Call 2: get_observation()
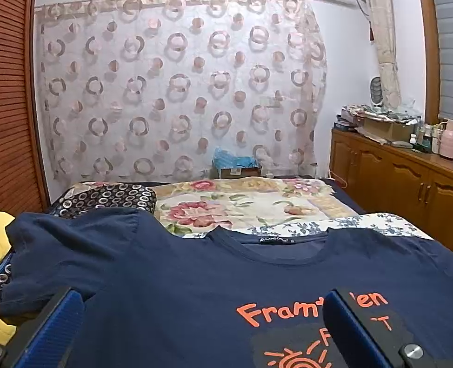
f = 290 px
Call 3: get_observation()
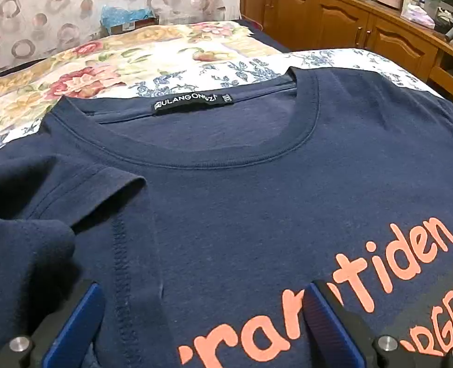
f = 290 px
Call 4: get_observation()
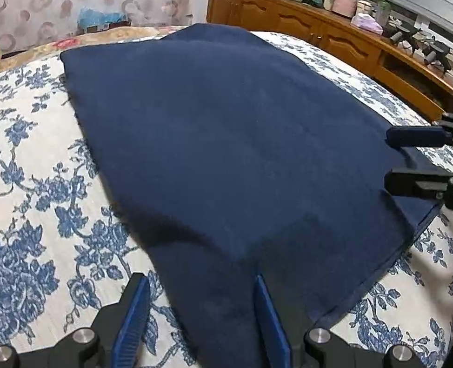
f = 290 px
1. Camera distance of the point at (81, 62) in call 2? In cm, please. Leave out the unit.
181
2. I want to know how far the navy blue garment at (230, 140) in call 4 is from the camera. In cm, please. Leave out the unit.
19
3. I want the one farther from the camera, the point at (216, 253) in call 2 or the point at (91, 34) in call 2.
point at (91, 34) in call 2
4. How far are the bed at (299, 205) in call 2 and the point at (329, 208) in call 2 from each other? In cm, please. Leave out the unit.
14
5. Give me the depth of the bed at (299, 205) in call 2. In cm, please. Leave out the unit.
132
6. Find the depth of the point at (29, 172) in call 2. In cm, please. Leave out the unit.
104
